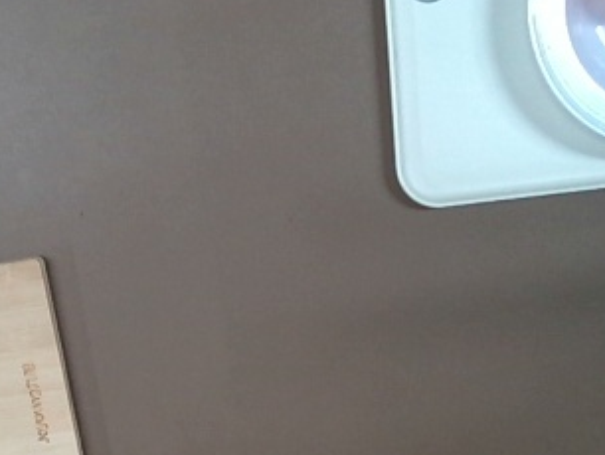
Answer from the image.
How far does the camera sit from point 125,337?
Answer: About 61.7 cm
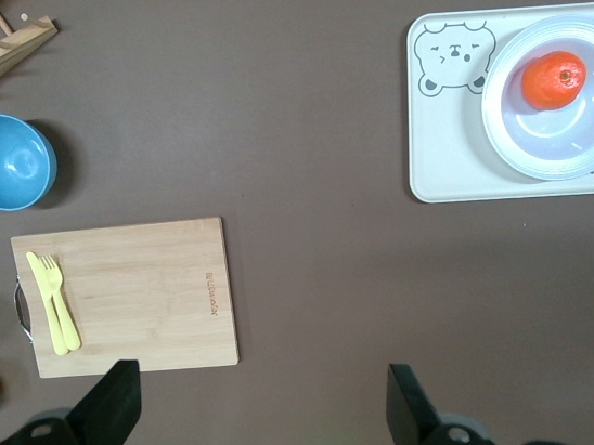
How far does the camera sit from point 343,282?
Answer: About 65.9 cm
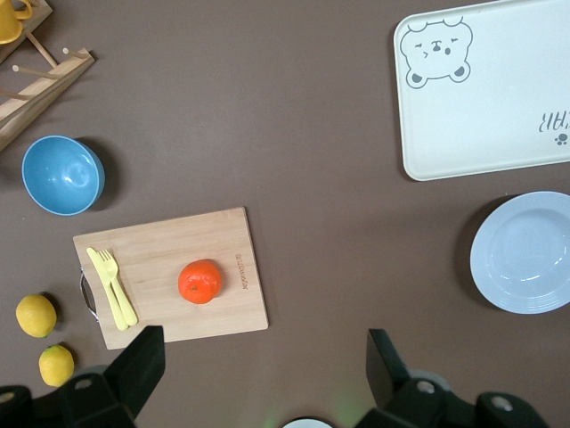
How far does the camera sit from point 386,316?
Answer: About 66.0 cm
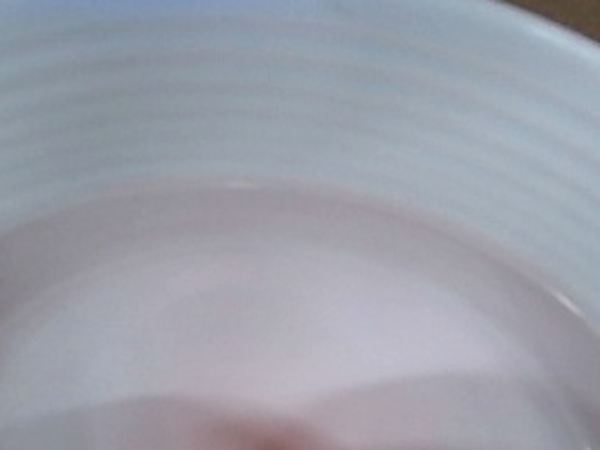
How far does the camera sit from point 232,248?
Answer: About 14.1 cm
